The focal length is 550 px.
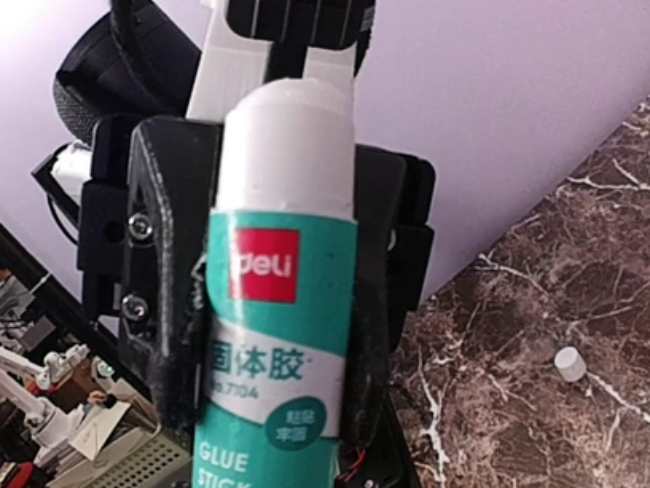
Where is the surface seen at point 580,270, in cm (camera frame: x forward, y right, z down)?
(54.9, 27.7, 2.9)

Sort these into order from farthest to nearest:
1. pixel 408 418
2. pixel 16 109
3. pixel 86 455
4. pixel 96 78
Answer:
pixel 86 455 > pixel 16 109 > pixel 408 418 > pixel 96 78

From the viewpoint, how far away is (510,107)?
69.9 centimetres

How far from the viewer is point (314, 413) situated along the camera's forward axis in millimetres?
78

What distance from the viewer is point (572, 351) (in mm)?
450

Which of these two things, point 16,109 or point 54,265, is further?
point 54,265

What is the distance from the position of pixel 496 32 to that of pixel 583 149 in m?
0.214

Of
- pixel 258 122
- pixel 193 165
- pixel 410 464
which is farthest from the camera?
pixel 410 464

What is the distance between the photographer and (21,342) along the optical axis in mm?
868

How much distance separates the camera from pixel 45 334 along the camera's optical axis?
2.811ft

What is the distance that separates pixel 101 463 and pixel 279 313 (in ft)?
2.753

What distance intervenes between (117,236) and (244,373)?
0.289ft

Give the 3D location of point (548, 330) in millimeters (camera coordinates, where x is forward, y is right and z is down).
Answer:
(521, 228, 88)

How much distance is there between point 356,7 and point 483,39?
61.0 cm

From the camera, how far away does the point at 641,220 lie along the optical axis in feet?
1.733

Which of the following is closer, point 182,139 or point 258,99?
point 258,99

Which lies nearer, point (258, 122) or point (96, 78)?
point (258, 122)

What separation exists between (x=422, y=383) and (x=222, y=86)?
0.511 meters

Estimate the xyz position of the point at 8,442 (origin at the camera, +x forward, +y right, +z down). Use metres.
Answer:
(2.610, -1.770, 1.162)

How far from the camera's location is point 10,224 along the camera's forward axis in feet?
2.196

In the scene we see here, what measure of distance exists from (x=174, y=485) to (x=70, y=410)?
600 mm

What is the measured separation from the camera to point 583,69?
69.6cm

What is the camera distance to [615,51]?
27.35 inches
